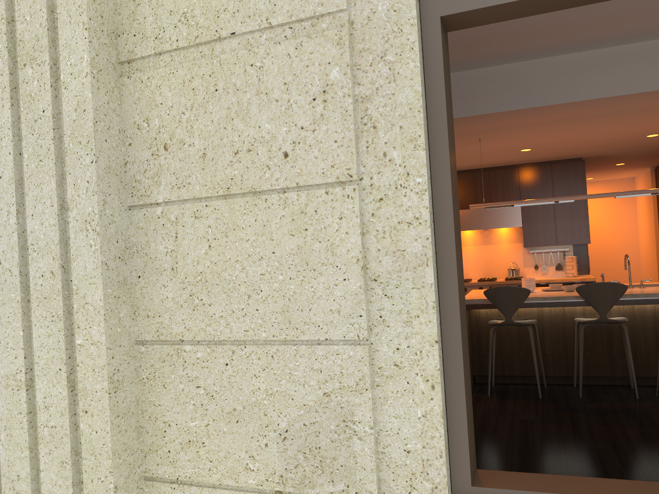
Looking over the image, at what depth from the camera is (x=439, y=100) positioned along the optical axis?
188 cm

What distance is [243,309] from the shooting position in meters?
2.07

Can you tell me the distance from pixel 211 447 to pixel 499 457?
2.42 m

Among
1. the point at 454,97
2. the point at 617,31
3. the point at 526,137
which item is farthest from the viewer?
the point at 526,137

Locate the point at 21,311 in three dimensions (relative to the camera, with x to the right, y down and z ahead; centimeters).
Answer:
(-123, 26, 229)

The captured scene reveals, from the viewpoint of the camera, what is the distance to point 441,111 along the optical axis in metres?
1.87

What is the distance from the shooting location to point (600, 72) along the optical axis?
15.5 feet

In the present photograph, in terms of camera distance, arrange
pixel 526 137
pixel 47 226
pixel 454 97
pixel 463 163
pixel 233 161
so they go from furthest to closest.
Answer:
pixel 463 163 → pixel 526 137 → pixel 454 97 → pixel 47 226 → pixel 233 161

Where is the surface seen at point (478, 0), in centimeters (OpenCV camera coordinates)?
(48, -79, 183)

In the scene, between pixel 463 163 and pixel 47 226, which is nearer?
pixel 47 226

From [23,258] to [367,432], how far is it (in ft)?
5.05

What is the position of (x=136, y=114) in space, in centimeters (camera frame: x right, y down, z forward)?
(-76, -52, 225)

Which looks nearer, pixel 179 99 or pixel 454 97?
pixel 179 99

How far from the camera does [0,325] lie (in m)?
2.34

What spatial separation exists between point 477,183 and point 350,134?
6.93 m

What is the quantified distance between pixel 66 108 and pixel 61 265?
61 cm

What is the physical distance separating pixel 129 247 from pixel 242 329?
0.59 meters

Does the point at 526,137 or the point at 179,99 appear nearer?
the point at 179,99

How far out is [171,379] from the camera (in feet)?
7.20

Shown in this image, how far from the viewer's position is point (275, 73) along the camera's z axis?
202 cm

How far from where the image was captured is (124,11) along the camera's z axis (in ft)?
7.44

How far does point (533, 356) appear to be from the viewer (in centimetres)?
528

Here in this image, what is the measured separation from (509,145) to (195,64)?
5.25 metres
